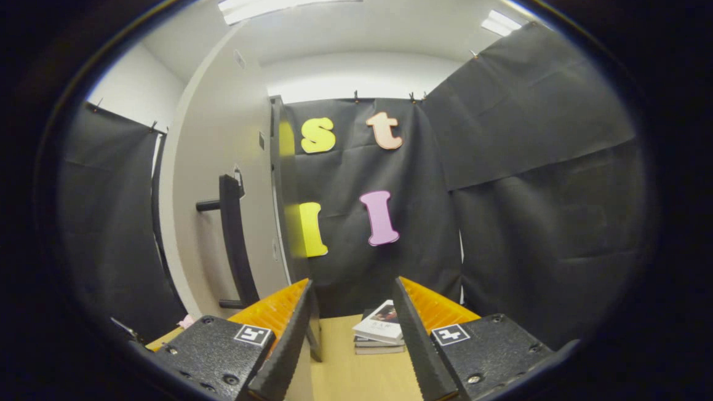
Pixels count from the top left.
The real-world distance between pixel 391,277 and pixel 394,160 is approximately 76.5 cm.
Of the pair pixel 406,221 and pixel 416,81, the one farther out is pixel 416,81.
The camera depth at pixel 394,160 is 116.0 cm.
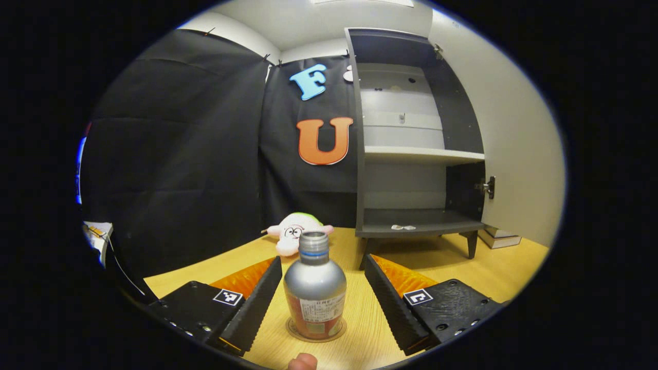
The real-world distance between pixel 330,229 and pixel 296,232 is approximately 11.4 cm.
Of the pair pixel 227,170 and pixel 312,238, the one farther out is pixel 227,170.
The camera depth at pixel 296,232 is 46.1 cm.
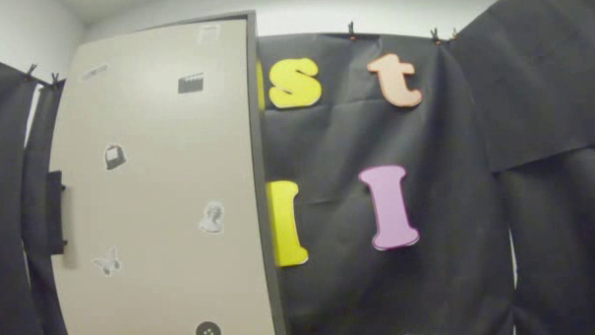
The real-world distance between pixel 135,292 and pixel 500,138 is approximately 124.6 cm.
The camera depth at pixel 513,172 is 96.3 cm.
